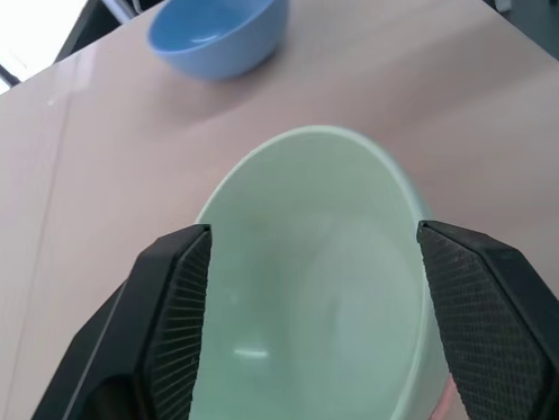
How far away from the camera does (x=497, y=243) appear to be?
78 mm

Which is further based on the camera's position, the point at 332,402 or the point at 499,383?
the point at 332,402

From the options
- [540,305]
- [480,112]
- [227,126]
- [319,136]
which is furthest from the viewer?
[227,126]

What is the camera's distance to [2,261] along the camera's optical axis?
16.02 inches

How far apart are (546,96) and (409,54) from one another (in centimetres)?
10.4

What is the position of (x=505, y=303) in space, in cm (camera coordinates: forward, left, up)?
(6.5, -3.3, -1.4)

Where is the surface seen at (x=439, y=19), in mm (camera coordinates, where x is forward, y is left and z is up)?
(330, -120, 144)

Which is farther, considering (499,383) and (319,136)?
(319,136)

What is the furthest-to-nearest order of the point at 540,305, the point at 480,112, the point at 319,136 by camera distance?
the point at 480,112 > the point at 319,136 > the point at 540,305

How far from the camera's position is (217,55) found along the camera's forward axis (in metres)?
0.354

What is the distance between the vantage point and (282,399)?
198 mm

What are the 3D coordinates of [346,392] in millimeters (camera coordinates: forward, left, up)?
(189, -28, -77)

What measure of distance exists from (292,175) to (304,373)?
91 millimetres

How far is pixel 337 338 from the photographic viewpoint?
20.4cm

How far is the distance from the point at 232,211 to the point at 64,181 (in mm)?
299

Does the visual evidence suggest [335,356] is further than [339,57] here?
No

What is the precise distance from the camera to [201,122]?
1.291 feet

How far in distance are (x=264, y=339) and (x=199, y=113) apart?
0.815ft

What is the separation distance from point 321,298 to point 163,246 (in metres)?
0.141

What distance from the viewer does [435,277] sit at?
95 mm

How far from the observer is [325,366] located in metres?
0.200

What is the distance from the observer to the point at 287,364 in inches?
8.18

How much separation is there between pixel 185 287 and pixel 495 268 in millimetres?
50
